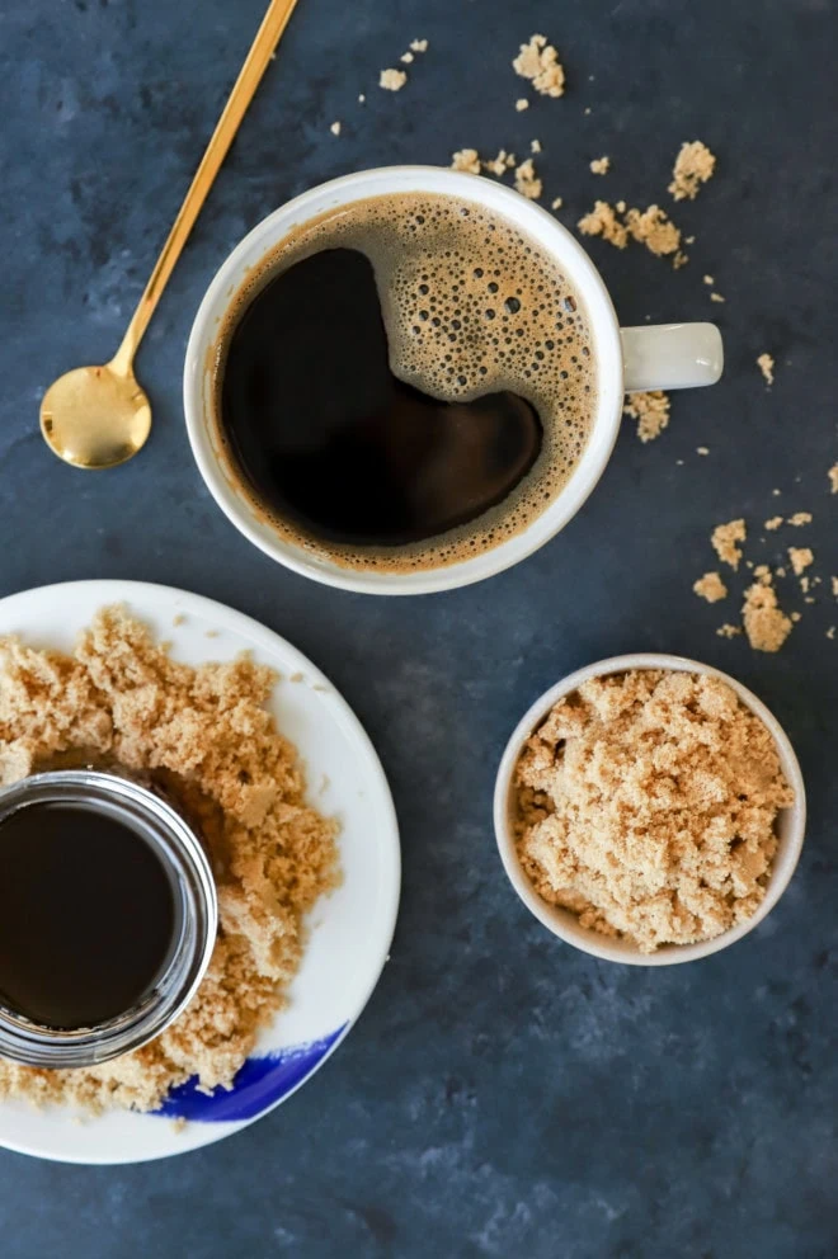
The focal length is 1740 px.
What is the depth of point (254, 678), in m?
0.391
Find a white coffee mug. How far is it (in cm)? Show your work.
Pixel: (610, 349)
Edge pixels: (187, 399), (720, 342)
Span in pixels = sqrt((720 - 187)^2 + (399 - 342)^2) = 536 px
Actual span: about 11.2 cm
Depth = focal length * actual span / span in pixels = 1740 * 11.2 / 536 = 36.4 cm
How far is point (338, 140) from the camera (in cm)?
39.8
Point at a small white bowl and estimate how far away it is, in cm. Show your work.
Pixel: (565, 916)
Edge pixels: (494, 815), (804, 825)
Span in pixels = sqrt((804 - 494)^2 + (825 - 815)^2) = 310 px
Actual span: about 6.8 cm
Depth = focal length * actual span / span in pixels = 1740 * 6.8 / 310 = 38.2 cm
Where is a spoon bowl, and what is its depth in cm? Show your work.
Pixel: (95, 416)
Edge pixels: (41, 419), (150, 414)
Span in pixels = sqrt((150 - 41)^2 + (419 - 414)^2) = 109 px
Actual span: about 2.5 cm
Depth = focal length * actual span / span in pixels = 1740 * 2.5 / 109 = 39.9 cm
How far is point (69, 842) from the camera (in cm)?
36.5
